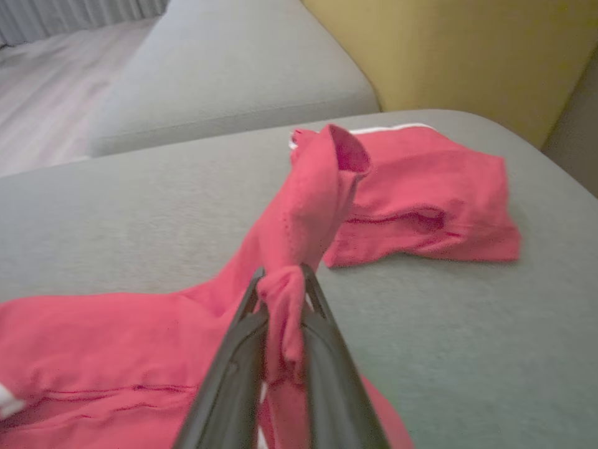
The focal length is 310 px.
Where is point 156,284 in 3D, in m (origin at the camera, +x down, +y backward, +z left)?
(0.045, -0.225, 0.110)

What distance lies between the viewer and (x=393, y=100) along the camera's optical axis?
57.8 centimetres

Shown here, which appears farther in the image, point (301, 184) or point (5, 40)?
point (5, 40)

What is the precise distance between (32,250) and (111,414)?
0.191m

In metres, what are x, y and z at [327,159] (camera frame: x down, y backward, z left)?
(-0.022, -0.110, -0.010)

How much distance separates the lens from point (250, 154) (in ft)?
1.167

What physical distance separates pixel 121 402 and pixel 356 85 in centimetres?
59.3

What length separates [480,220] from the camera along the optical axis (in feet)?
0.712

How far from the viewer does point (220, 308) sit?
0.597ft

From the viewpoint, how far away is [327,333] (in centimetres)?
7.2

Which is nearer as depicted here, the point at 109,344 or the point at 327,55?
the point at 109,344

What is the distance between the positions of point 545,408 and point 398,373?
8.2 cm

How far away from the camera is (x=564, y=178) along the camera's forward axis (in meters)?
0.328

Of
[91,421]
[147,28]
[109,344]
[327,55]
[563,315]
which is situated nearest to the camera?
[91,421]

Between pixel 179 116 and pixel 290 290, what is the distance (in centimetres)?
53.8

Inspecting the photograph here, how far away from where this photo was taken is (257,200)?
29.0 cm

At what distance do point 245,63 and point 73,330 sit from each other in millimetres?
589

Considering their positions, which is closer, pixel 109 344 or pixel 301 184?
pixel 301 184

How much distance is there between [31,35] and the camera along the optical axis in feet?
9.697

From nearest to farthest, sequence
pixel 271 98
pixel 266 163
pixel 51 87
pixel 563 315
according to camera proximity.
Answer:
pixel 563 315, pixel 266 163, pixel 271 98, pixel 51 87

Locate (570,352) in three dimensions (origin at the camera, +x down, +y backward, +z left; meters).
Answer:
(0.079, -0.190, -0.170)

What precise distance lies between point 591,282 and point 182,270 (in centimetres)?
30.6

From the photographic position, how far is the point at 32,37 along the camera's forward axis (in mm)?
2968
